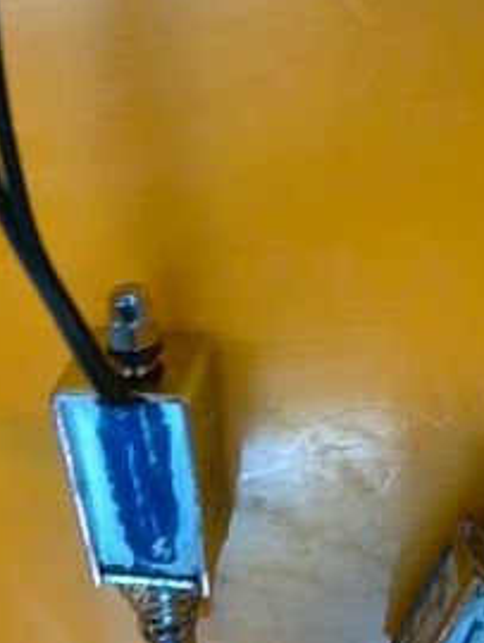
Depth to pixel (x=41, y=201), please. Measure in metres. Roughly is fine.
~0.11 metres
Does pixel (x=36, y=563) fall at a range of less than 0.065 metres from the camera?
no
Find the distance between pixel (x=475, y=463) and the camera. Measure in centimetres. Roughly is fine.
~12 centimetres
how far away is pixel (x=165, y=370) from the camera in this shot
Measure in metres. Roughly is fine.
~0.11 metres
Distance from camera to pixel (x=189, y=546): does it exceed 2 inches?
yes
